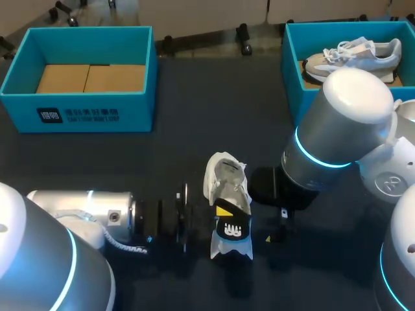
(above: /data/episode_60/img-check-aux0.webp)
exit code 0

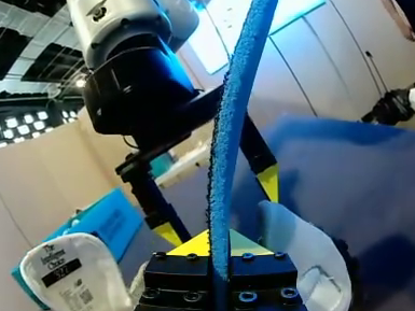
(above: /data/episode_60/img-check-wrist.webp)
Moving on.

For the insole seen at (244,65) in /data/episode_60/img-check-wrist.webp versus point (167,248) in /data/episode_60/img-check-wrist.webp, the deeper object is point (167,248) in /data/episode_60/img-check-wrist.webp.
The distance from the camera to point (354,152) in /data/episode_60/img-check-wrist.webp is 327 mm.
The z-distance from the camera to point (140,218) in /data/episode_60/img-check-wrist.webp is 719 mm.
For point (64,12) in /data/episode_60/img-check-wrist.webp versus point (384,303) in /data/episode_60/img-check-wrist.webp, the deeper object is point (64,12) in /data/episode_60/img-check-wrist.webp.
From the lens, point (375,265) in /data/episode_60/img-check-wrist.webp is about 141 mm away.
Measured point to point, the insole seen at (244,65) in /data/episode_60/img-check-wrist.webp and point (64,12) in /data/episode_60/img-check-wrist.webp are 5427 mm apart.
